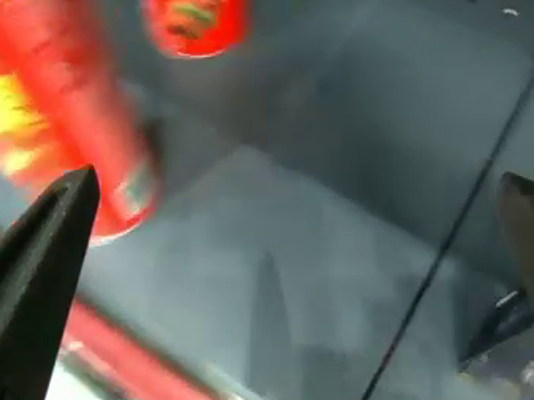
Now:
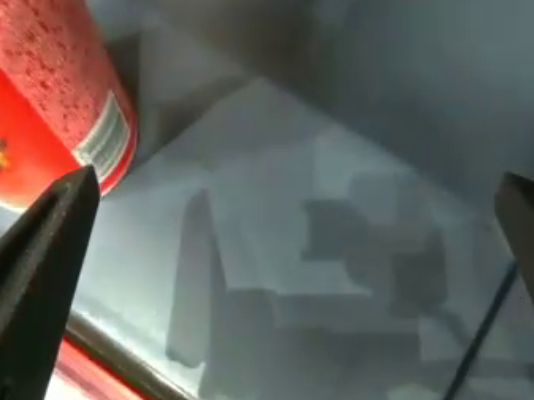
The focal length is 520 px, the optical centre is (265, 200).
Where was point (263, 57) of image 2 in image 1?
[249, 132]
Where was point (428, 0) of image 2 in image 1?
[368, 88]
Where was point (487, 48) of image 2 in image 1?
[411, 120]
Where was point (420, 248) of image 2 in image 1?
[364, 261]
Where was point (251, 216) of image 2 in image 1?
[240, 241]
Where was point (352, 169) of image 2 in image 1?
[314, 206]
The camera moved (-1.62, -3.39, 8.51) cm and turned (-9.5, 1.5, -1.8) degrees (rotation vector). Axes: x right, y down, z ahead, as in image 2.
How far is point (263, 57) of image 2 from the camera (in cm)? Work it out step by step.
Match in image 1: (249, 132)
Lens distortion: small
Without the rotation = (249, 132) rotated by (9.5, -1.5, 1.8) degrees = (238, 41)
Parallax in x = 238 - 263 = -25 px
Pixels from centre = 238 - 265 = -27 px
Depth = (focal length * move right - pixels from centre * move ahead) / parallax = (520 * (-1.62) - (-27) * 8.51) / (-25) = (-842.4 - (-229.77)) / (-25) = -612.63 / (-25) = 24.5 cm
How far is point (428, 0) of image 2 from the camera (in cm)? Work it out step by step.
Match in image 1: (368, 88)
Lens distortion: small
Without the rotation = (368, 88) rotated by (9.5, -1.5, 1.8) degrees = (364, -2)
Parallax in x = 364 - 428 = -64 px
Pixels from centre = 364 - 265 = 99 px
Depth = (focal length * move right - pixels from centre * move ahead) / parallax = (520 * (-1.62) - 99 * 8.51) / (-64) = (-842.4 - 842.49) / (-64) = -1684.89 / (-64) = 26.3 cm
